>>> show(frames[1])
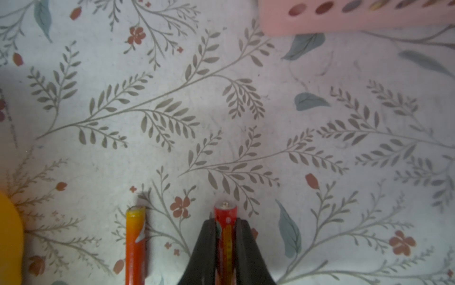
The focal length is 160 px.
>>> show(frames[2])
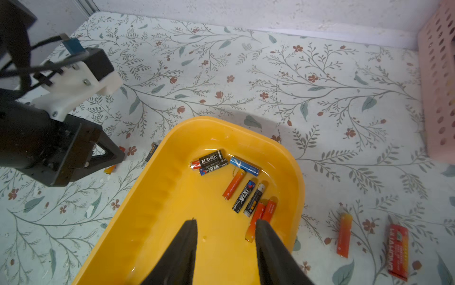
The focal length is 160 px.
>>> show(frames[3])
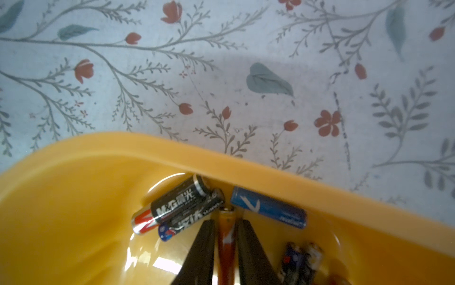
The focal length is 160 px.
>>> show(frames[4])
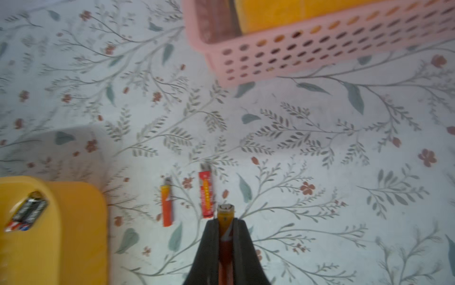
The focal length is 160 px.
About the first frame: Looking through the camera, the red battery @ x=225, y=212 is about 89 millimeters away.
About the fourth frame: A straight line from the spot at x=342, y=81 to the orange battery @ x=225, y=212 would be 203 millimeters long.
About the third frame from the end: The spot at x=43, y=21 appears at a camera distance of 431 millimeters.
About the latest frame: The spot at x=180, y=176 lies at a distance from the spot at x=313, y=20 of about 192 millimeters.
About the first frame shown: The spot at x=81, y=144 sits 107 millimeters from the camera.
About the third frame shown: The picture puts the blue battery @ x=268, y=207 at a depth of 91 millimeters.
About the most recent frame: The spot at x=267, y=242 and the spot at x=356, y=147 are 141 millimeters apart.
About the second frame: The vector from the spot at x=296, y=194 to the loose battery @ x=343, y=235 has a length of 85 millimeters.
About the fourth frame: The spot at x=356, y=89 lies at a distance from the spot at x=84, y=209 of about 326 millimeters.
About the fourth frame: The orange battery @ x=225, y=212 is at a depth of 86 millimeters.
